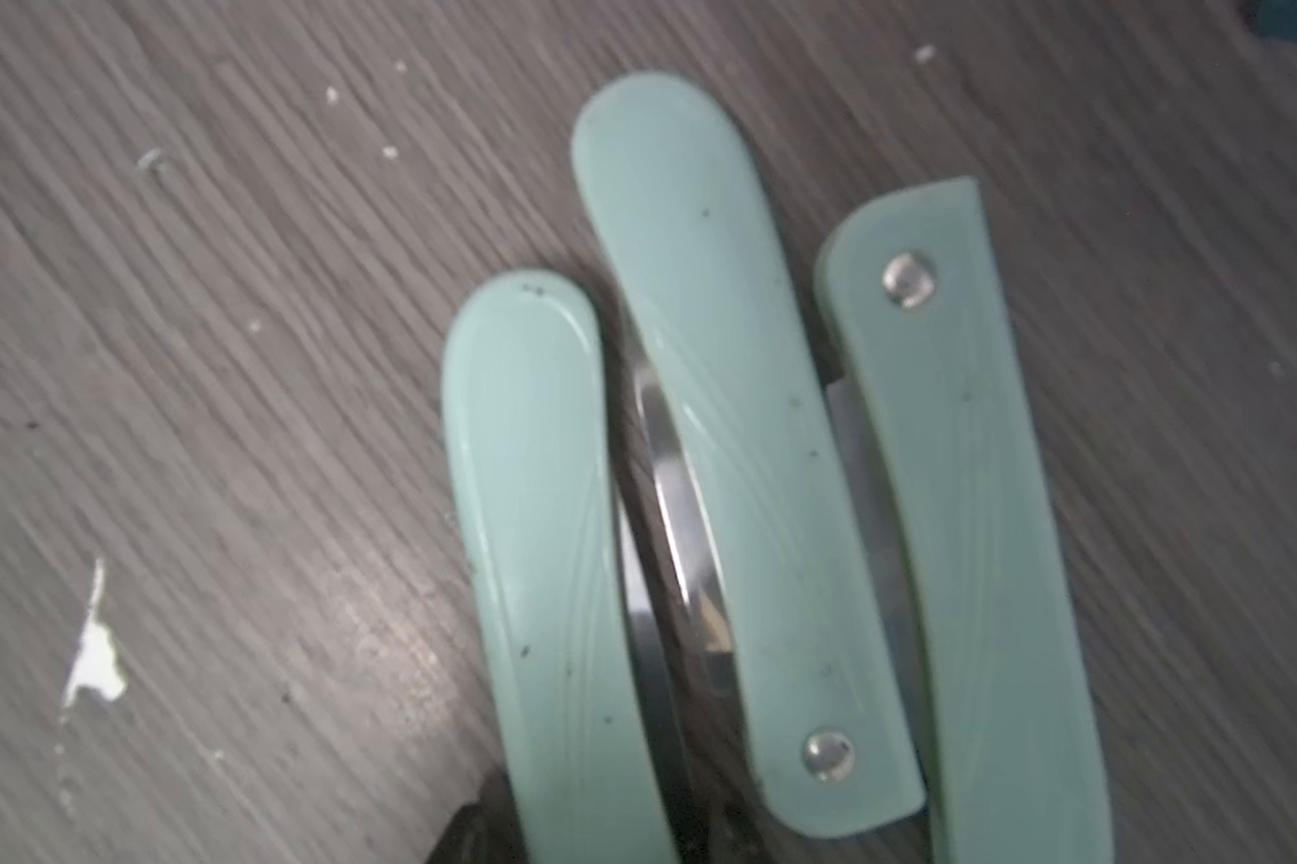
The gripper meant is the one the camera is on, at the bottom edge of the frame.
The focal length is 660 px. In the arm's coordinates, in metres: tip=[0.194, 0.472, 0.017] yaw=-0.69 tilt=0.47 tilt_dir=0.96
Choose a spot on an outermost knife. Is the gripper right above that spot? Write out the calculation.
Outermost knife: pixel (542, 600)
Where the gripper would land: (622, 835)
Error right in the image ≈ -0.010 m
Error up in the image ≈ 0.034 m
Image right, in the arm's axes = (cos(yaw), sin(yaw)) = (cos(-0.69), sin(-0.69)) = (0.771, -0.637)
Image up, in the arm's axes = (-sin(yaw), cos(yaw)) = (0.637, 0.771)
Move = error right × image right + error up × image up = -0.010 × (0.771, -0.637) + 0.034 × (0.637, 0.771) = (0.014, 0.033) m
Target = tip + move = (0.194, 0.472) + (0.014, 0.033) = (0.208, 0.505) m
Length of the move = √(0.014² + 0.033²) = 0.036 m
Lined up (within 0.02 m)? 0.036 ≥ 0.02, so no
